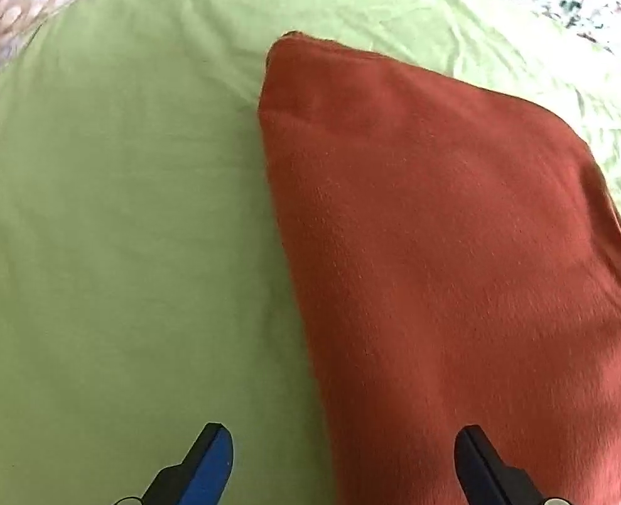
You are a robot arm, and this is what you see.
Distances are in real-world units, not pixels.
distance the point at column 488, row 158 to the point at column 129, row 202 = 21.0 cm.
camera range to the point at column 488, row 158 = 21.1 cm.
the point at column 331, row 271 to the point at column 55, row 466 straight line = 15.6 cm.
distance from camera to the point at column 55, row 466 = 13.1 cm.
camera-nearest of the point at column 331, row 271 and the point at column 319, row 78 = The point at column 331, row 271.
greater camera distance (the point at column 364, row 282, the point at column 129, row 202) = The point at column 129, row 202.
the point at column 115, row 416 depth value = 14.8 cm.
